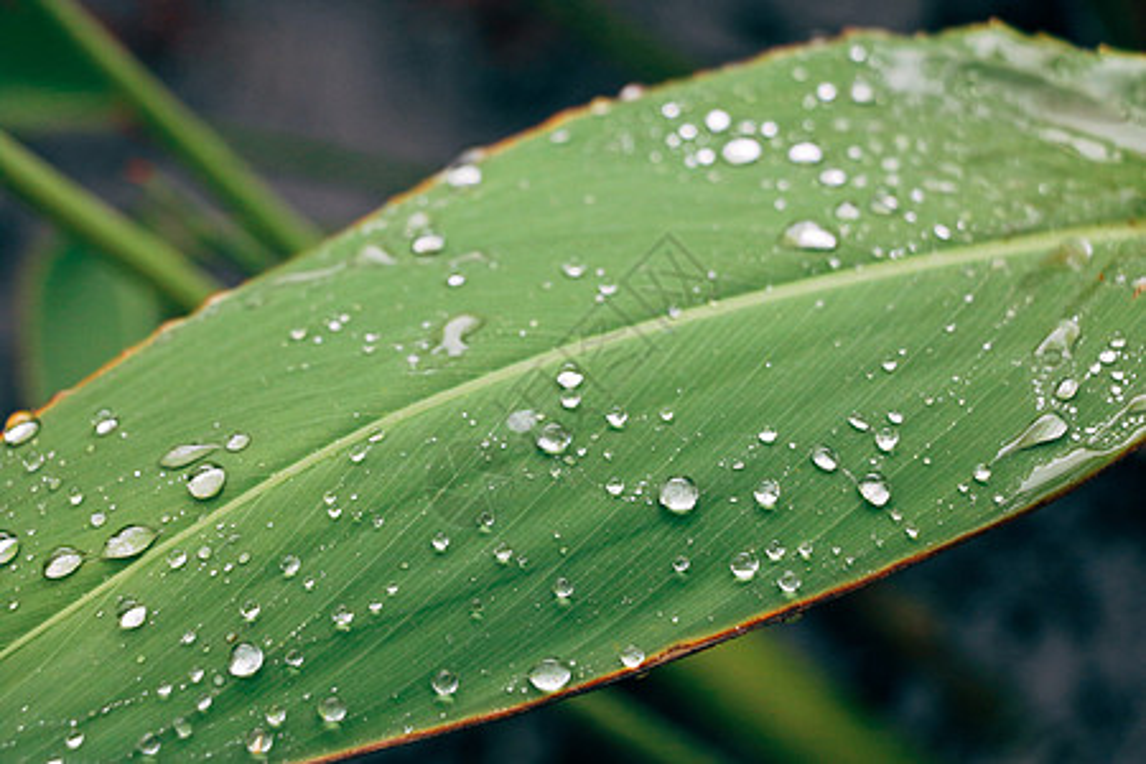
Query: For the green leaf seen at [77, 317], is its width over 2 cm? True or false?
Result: True
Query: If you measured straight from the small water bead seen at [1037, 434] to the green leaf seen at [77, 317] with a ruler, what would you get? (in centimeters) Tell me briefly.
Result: approx 20.1 cm
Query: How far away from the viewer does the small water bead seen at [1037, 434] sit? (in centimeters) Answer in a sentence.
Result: It's 12.9 cm away.
